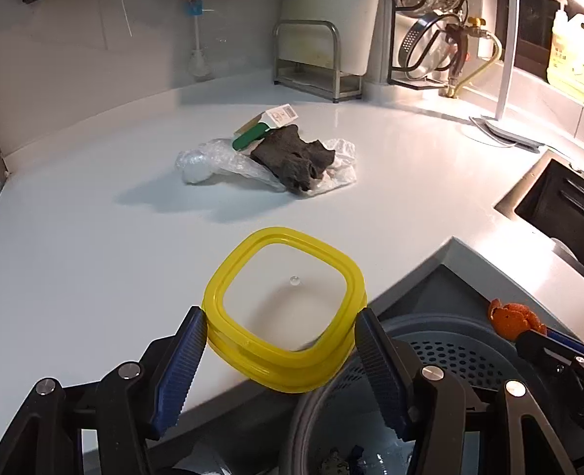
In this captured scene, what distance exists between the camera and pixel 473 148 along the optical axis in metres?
0.426

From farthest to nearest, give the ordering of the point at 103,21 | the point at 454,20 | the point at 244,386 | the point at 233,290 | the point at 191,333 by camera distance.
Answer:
the point at 454,20
the point at 103,21
the point at 233,290
the point at 244,386
the point at 191,333

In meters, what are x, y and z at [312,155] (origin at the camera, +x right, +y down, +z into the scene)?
(0.021, -0.085, 0.304)

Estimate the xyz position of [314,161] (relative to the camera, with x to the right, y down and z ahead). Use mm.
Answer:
(24, -77, 302)

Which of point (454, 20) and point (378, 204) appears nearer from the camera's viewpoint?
point (378, 204)

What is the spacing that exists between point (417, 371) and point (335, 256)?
0.070 m

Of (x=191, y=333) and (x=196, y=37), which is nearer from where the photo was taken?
(x=191, y=333)

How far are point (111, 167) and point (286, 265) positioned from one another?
0.319 m

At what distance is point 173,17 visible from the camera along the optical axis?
1.521 feet

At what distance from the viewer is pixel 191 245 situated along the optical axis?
0.252 metres

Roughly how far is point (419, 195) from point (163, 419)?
319mm

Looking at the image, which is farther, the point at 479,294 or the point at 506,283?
the point at 479,294

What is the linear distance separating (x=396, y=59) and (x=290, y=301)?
22.13 inches

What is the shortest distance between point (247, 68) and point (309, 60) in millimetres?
162

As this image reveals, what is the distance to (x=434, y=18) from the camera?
16.13 inches

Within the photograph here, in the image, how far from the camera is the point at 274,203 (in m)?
0.298

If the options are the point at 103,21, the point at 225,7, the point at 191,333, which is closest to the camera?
the point at 191,333

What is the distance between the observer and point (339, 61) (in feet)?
1.642

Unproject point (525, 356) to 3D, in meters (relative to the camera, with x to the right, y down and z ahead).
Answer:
(0.143, 0.073, 0.133)

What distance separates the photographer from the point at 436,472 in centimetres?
4.2

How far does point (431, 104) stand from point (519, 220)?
0.438 meters

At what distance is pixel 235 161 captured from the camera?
11.41 inches

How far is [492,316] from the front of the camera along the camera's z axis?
0.158 meters
